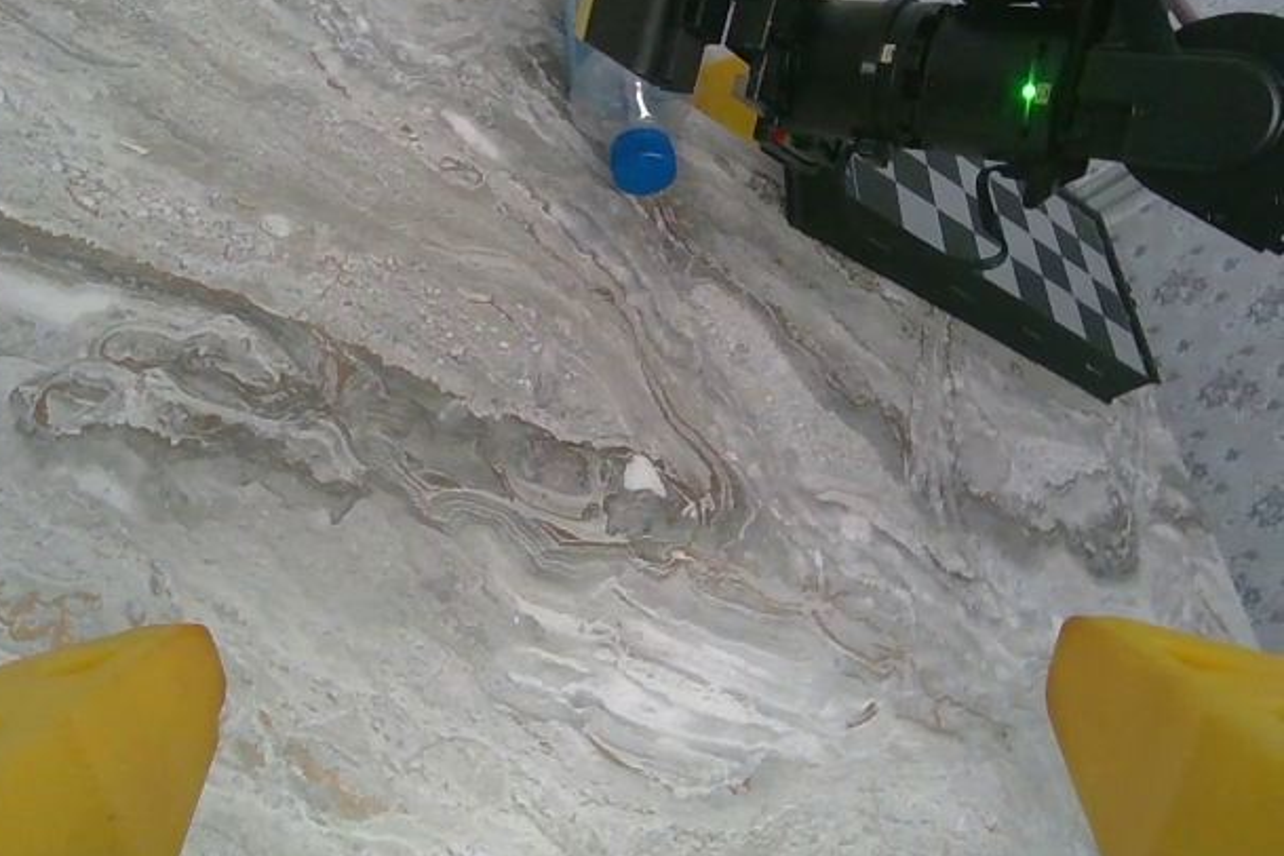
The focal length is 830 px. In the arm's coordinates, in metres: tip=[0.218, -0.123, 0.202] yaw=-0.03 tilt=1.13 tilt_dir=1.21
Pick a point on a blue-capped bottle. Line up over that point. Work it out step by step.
Blue-capped bottle: pixel (625, 114)
Going straight down, the gripper lands at: (236, 795)
Gap right in the picture ≈ 0.111 m
Gap up in the picture ≈ 0.326 m
Picture right, in the arm's axes = (cos(yaw), sin(yaw)) = (cos(-0.03), sin(-0.03)) = (1.000, -0.030)
Picture up, in the arm's axes = (-sin(yaw), cos(yaw)) = (0.030, 1.000)
Move = gap right × picture right + gap up × picture up = 0.111 × (1.000, -0.030) + 0.326 × (0.030, 1.000) = (0.121, 0.323) m
Target = tip + move = (0.218, -0.123) + (0.121, 0.323) = (0.339, 0.200) m
Distance to move = √(0.121² + 0.323²) = 0.345 m
Lined up to begin with (within 0.02 m)? 0.345 ≥ 0.02, so no
